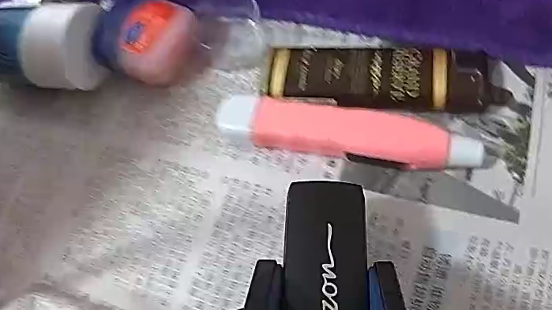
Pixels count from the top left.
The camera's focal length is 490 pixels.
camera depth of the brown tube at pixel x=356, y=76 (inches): 6
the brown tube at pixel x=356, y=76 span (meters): 0.08
